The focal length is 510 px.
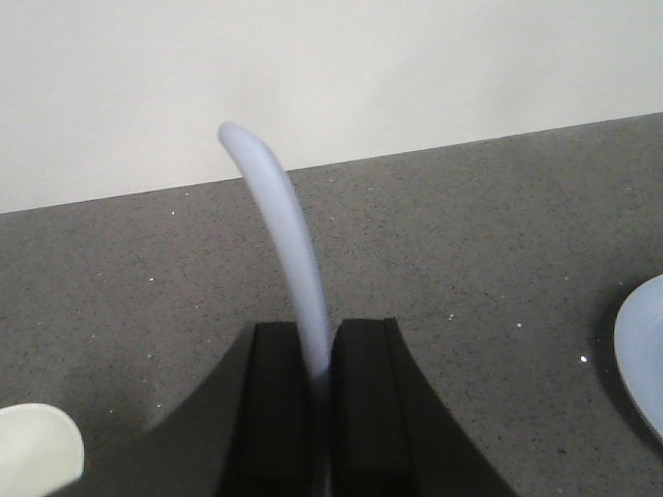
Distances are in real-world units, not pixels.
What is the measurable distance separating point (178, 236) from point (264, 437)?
53.1 centimetres

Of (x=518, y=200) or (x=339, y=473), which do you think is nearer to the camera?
(x=339, y=473)

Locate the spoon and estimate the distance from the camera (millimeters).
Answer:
(278, 229), 95 millimeters

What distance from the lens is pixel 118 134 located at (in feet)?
1.978

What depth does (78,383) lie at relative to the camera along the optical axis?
1.474 feet

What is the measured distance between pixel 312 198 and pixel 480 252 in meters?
0.207

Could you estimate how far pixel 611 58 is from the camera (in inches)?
25.09

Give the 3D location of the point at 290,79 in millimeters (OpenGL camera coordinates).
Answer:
(-33, 174, -593)

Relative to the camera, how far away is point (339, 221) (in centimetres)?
58.6

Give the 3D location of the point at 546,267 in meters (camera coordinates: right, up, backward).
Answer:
(0.225, -0.038, -0.507)

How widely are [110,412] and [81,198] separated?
1.060ft

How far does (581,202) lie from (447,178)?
5.92 inches

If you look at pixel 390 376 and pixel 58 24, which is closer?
pixel 390 376

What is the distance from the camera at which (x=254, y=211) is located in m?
0.610

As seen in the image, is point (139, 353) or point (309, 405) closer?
point (309, 405)

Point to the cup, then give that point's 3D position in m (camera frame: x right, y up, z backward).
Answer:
[37, 444], at (-0.161, -0.123, -0.294)

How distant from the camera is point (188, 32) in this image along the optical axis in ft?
1.780

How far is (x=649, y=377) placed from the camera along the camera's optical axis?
39.2cm

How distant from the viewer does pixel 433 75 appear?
0.617 meters
